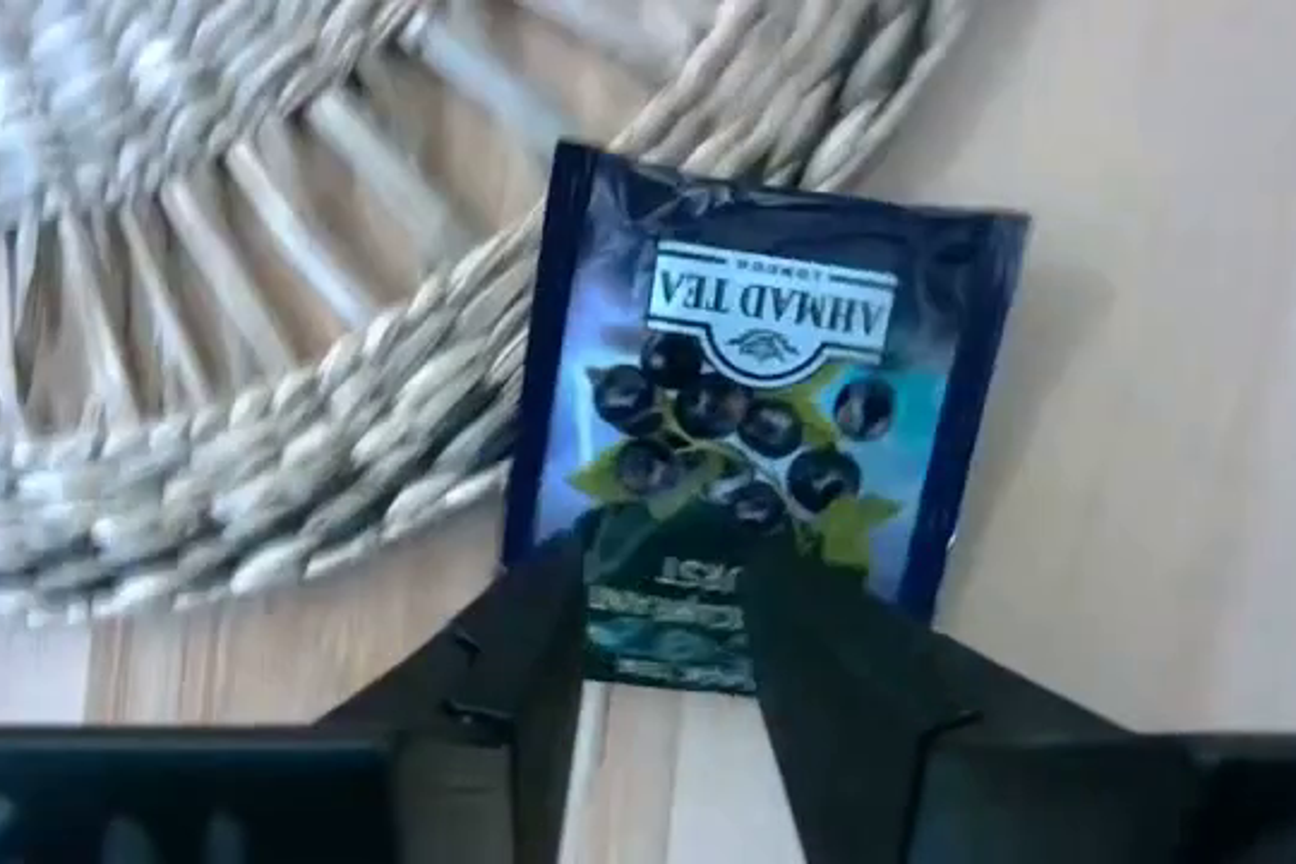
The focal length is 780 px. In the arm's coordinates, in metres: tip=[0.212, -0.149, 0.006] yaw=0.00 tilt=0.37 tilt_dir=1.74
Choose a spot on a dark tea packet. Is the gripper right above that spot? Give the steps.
Dark tea packet: at (757, 411)
Going straight down, the gripper lands at: (676, 574)
Gap right in the picture ≈ 0.010 m
Gap up in the picture ≈ 0.022 m
Picture right, in the arm's axes = (cos(yaw), sin(yaw)) = (cos(0.00), sin(0.00)) = (1.000, 0.000)
Picture up, in the arm's axes = (-sin(yaw), cos(yaw)) = (0.000, 1.000)
Move = gap right * picture right + gap up * picture up = 0.010 * (1.000, 0.000) + 0.022 * (0.000, 1.000) = (0.010, 0.022) m
New position = tip + move = (0.212, -0.149) + (0.010, 0.022) = (0.222, -0.127) m
Length of the move = sqrt(0.010^2 + 0.022^2) = 0.024 m
Lined up (within 0.02 m)? 0.024 >= 0.02, so no
